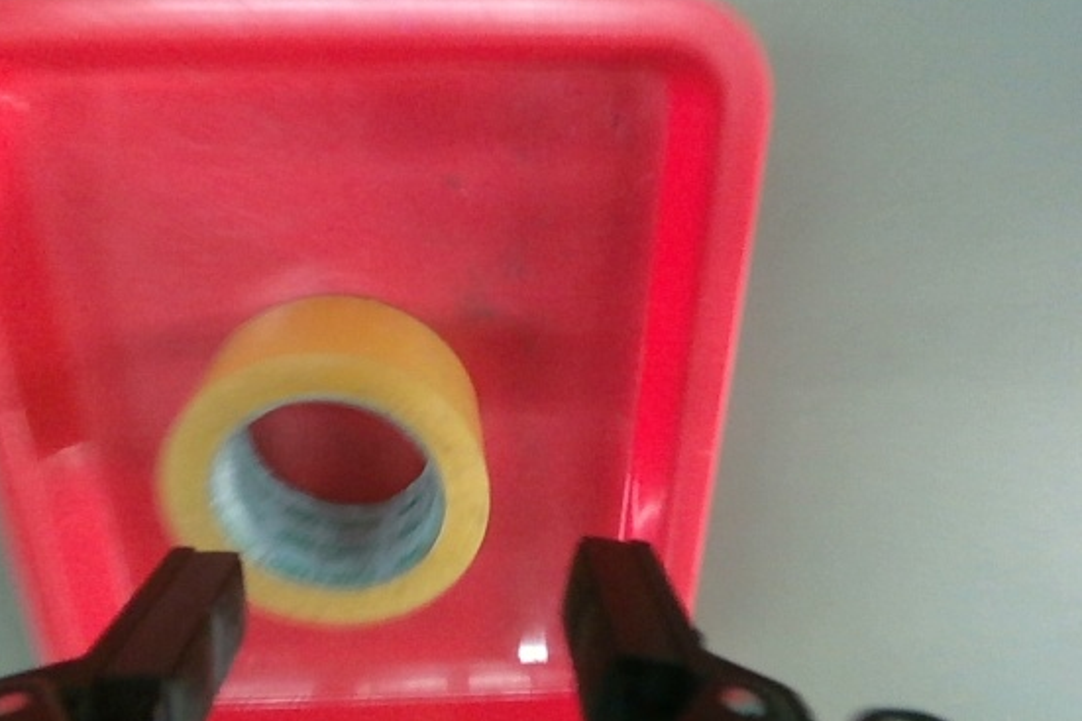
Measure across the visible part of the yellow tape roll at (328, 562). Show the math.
Real span ~ 10.9 cm
Opposite edges: (207, 380), (475, 551)
Span in the image = sqrt((475 - 207)**2 + (551 - 380)**2) = 318 px
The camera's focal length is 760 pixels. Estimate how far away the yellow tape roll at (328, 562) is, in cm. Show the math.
Depth = focal length * real span / span in the image = 760 * 10.9 / 318 = 26.1 cm
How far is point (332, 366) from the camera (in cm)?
23.8
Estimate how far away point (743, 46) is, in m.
0.224
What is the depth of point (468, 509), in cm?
26.2
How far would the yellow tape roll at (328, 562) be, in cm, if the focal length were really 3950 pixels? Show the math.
Depth = focal length * real span / span in the image = 3950 * 10.9 / 318 = 135.4 cm
